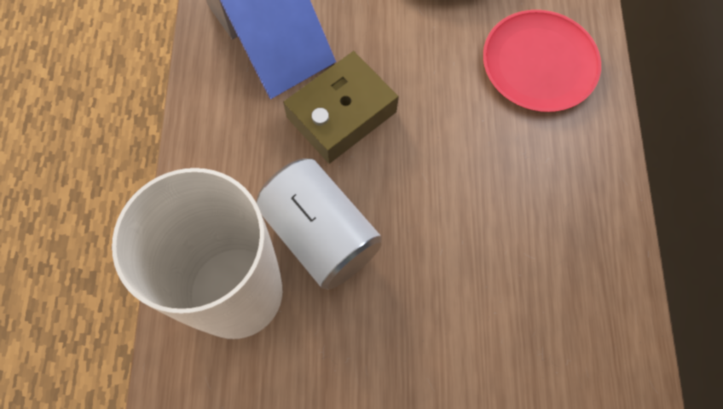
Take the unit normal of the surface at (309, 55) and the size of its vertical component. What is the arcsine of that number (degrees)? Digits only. 40
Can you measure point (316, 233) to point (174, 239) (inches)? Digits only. 5
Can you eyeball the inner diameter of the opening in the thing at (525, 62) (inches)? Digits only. 5
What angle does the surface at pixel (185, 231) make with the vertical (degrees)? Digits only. 2
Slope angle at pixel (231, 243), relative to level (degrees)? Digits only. 86
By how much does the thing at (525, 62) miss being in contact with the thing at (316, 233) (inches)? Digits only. 8
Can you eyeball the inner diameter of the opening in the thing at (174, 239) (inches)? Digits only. 4
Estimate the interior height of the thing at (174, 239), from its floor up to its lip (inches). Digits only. 7
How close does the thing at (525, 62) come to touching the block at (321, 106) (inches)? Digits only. 4
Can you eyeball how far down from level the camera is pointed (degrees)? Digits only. 70
